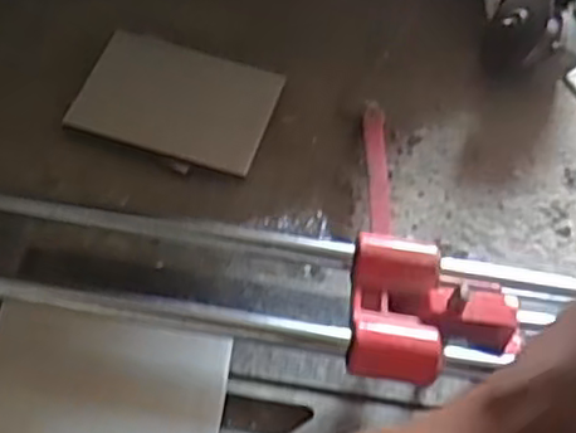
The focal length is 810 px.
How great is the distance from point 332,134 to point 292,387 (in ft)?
0.756

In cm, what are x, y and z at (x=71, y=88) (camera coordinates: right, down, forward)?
(-17.2, -10.1, 62.3)

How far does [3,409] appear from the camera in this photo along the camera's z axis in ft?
1.419

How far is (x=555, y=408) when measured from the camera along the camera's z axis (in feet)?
1.047

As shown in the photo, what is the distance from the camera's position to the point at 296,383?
491 millimetres

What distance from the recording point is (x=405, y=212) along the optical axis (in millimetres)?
606

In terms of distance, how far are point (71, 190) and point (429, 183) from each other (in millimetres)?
267

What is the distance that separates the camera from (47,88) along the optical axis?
61.2 centimetres

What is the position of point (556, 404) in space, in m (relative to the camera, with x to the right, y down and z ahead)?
(0.100, 0.070, 0.319)

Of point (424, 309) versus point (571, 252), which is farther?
point (571, 252)

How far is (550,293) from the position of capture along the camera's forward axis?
479 millimetres

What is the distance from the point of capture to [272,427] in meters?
0.477

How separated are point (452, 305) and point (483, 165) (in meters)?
0.217

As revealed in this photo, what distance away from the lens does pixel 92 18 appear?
0.746 metres

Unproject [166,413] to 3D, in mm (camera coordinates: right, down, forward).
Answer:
(-69, 112, 460)

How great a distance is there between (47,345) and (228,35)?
428mm

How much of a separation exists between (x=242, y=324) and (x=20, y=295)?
0.402 feet

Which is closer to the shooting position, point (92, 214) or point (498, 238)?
point (92, 214)

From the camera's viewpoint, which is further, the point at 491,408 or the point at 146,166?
the point at 146,166

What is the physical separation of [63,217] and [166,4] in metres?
0.362

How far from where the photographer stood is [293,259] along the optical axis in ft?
1.558

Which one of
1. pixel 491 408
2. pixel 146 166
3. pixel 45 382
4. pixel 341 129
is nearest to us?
pixel 491 408

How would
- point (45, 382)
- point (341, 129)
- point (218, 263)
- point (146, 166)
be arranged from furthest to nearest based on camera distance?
point (341, 129) > point (146, 166) > point (218, 263) > point (45, 382)
